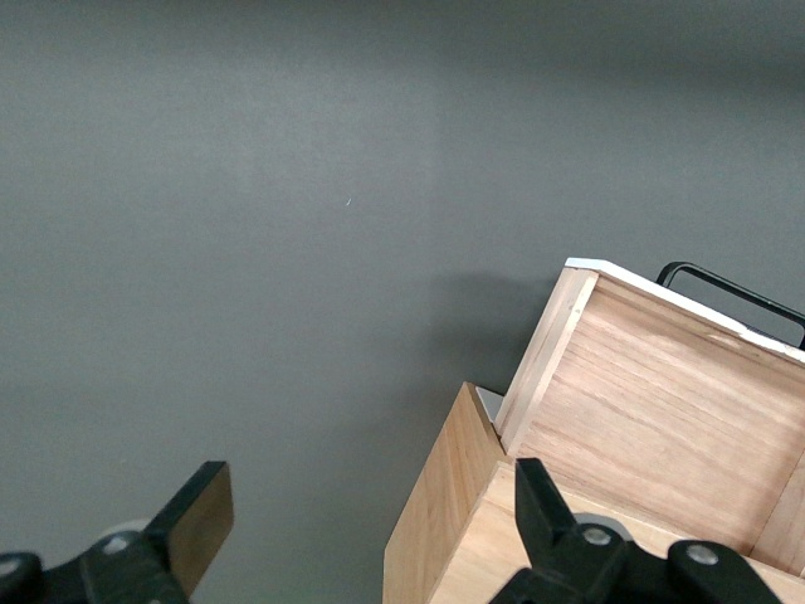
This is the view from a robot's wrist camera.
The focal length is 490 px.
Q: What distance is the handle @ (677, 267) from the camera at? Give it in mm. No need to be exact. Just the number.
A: 433
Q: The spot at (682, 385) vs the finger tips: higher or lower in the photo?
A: higher
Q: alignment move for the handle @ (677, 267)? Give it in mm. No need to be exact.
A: 252 right / 74 up
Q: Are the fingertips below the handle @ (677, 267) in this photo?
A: yes
